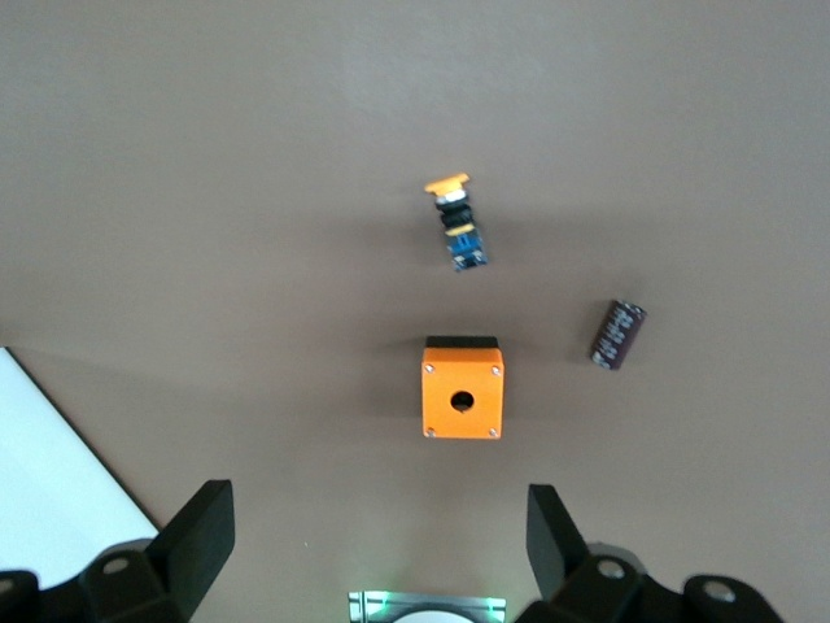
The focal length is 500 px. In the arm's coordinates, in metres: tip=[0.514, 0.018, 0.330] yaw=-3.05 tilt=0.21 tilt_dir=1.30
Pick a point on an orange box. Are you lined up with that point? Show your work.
Orange box: pixel (462, 366)
Going straight down, the gripper lands at: (428, 270)
Offset right in the image ≈ 0.032 m
Offset up in the image ≈ -0.074 m
Image right, in the arm's axes = (cos(yaw), sin(yaw)) = (cos(-3.05), sin(-3.05)) = (-0.996, -0.091)
Image up, in the arm's axes = (-sin(yaw), cos(yaw)) = (0.091, -0.996)
Move = offset right · image right + offset up · image up = 0.032 · (-0.996, -0.091) + (-0.074) · (0.091, -0.996) = (-0.039, 0.071) m
New position = tip + move = (0.514, 0.018) + (-0.039, 0.071) = (0.475, 0.089) m
Distance to move = √((-0.039)² + 0.071²) = 0.081 m
Lined up (within 0.02 m)? 0.081 ≥ 0.02, so no
